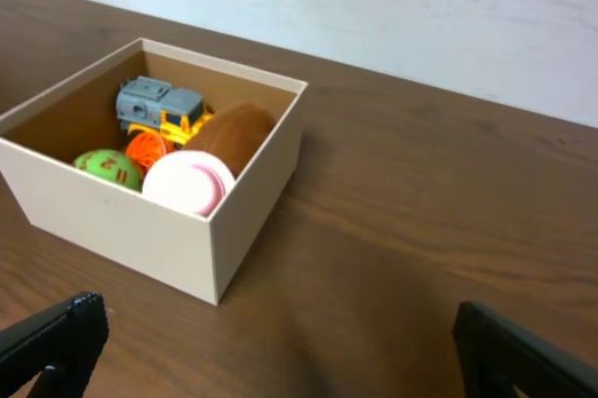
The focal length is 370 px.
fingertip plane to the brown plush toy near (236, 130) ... 22.5cm
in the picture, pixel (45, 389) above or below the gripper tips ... below
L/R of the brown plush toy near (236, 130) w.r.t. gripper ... left
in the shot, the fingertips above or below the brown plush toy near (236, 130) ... below
